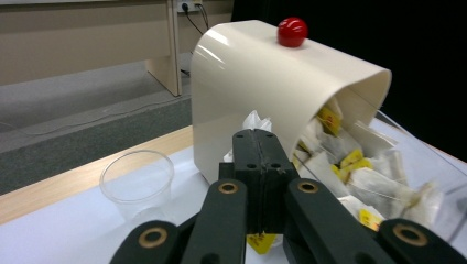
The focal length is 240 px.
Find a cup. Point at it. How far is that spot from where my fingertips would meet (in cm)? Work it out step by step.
Where the fingertips would meet: pixel (254, 147), depth ≈ 11.4 cm
Cup: pixel (137, 177), depth ≈ 27.6 cm
Ahead = object depth - fingertip depth = 27.6 - 11.4 = 16.2 cm
Right of the fingertips ≈ -12.1 cm
Down from the fingertips ≈ 4.5 cm
Straight-line distance = √(ahead² + right² + down²) = √(16.2² + (-12.1)² + 4.5²) = 20.7 cm
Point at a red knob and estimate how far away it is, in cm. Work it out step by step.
Location: (292, 29)
Edge pixels: (278, 32), (307, 32)
Apparent size = 307 - 278 = 29 px
Actual size ≈ 2.5 cm
Distance = focal length · actual size / apparent size = 240 · 2.5 / 29 = 20.7 cm
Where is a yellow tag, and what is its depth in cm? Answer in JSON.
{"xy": [370, 218], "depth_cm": 19.1}
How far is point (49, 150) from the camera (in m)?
1.328
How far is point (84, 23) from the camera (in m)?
1.258
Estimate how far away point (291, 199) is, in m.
0.070
